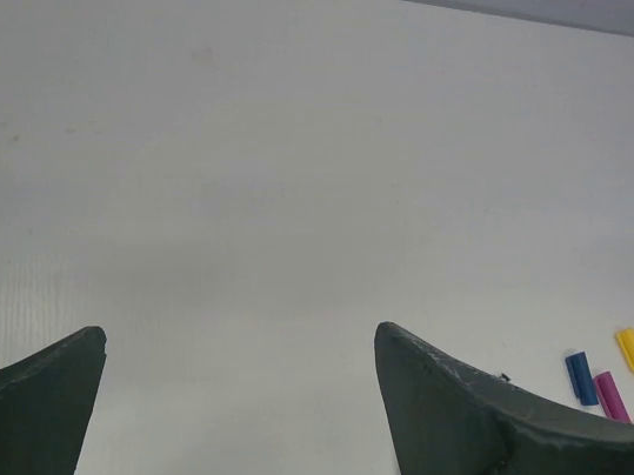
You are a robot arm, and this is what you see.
- If horizontal pixel positions are counted from the image's right edge, is the blue cap at pixel (578,366)'s value smaller or larger than the gripper's?
- Smaller.
- If the blue cap at pixel (578,366) slid straight toward the gripper, which way would it move across this image, left or right?
- Left.
